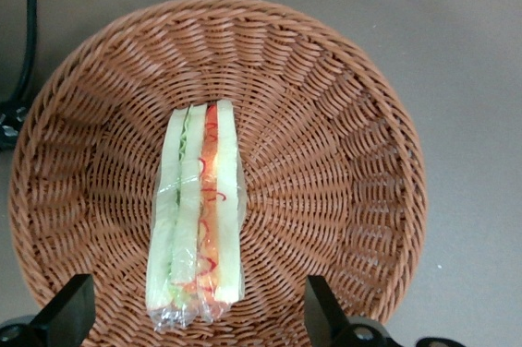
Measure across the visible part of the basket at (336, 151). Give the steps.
Physical span ~ 28.9 cm
Edges: (10, 189), (425, 189)
Span in the image = 425 - 10 = 415 px
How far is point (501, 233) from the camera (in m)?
0.308
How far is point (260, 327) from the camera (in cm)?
29.8
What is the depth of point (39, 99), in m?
0.246
